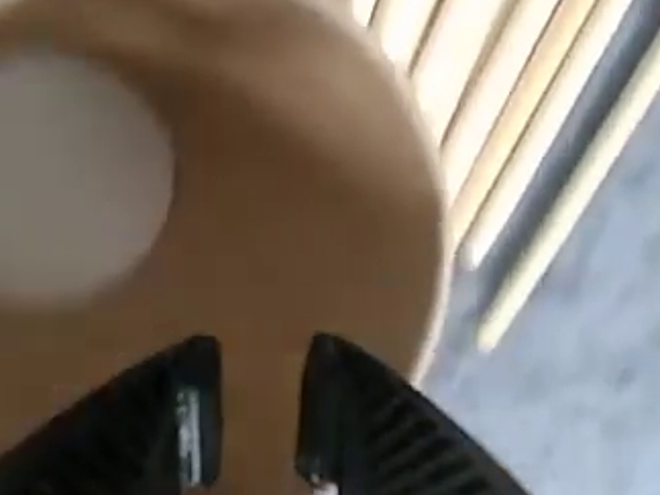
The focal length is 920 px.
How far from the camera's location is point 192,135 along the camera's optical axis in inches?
7.12

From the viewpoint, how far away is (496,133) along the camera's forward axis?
0.612ft

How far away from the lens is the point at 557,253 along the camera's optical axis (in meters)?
0.21

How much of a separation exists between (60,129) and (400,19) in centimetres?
7.1

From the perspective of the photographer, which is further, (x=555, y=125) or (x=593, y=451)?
(x=593, y=451)

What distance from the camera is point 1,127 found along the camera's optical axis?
18.0cm

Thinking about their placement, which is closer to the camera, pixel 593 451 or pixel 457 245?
pixel 457 245

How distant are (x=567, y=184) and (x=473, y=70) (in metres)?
0.04

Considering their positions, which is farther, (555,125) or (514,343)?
(514,343)

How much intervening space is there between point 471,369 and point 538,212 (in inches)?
1.76

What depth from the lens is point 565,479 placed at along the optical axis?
0.24 meters

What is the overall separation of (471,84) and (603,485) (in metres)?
0.12

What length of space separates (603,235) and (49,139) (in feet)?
0.39

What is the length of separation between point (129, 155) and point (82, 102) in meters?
0.01

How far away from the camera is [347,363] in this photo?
12.2 centimetres

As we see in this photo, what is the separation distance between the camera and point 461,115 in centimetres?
18.1

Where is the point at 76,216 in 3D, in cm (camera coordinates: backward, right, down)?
(-19.0, -5.3, -0.6)

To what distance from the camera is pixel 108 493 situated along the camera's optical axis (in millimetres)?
97

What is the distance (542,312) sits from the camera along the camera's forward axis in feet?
0.71

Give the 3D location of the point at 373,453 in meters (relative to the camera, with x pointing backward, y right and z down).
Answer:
(-0.106, 0.005, 0.023)

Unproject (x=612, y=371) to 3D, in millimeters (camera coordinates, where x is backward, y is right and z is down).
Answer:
(-225, 66, 29)
